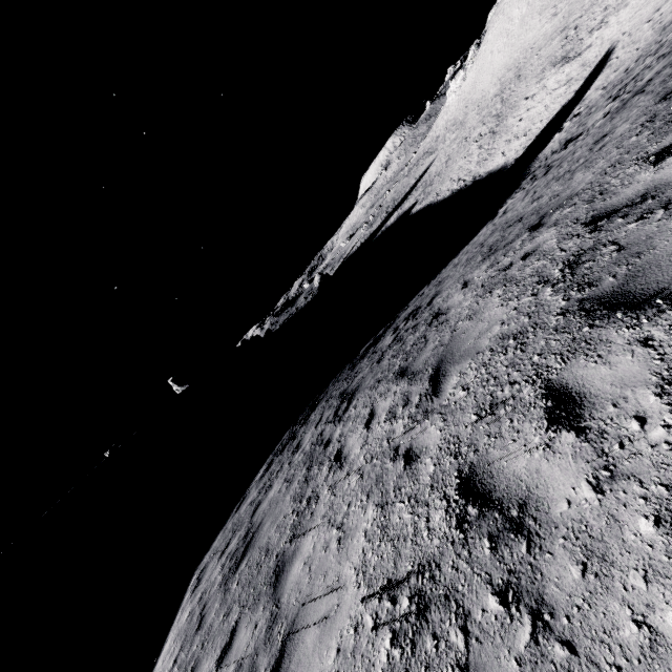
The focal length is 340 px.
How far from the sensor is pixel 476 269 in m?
8.50

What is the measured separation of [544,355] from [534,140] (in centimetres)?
3124

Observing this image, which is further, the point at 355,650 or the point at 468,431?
the point at 468,431

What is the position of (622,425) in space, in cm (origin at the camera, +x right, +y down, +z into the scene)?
(194, 61, 228)

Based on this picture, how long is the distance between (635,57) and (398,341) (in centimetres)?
2083

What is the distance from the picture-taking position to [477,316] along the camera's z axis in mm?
5762

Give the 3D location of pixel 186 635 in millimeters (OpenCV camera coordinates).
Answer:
(-2968, 5946, 6664)

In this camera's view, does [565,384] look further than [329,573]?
No

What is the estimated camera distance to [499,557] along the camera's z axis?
2404mm

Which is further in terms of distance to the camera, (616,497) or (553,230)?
(553,230)

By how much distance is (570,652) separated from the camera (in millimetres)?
1745

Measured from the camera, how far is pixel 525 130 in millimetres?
30594

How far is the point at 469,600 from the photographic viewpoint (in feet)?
7.79

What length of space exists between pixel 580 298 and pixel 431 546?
9.62 feet

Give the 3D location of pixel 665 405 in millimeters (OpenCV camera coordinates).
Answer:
(2086, 442, 2129)

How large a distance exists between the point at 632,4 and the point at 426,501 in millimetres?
37498

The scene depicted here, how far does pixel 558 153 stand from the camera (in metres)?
15.8

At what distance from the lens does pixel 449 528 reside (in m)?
2.94

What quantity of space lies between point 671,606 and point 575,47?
43093 mm

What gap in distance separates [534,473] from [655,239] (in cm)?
264

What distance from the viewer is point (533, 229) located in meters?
6.73

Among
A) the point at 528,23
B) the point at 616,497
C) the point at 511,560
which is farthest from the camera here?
the point at 528,23

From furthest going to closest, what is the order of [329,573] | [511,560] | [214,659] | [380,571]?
[214,659] > [329,573] > [380,571] > [511,560]
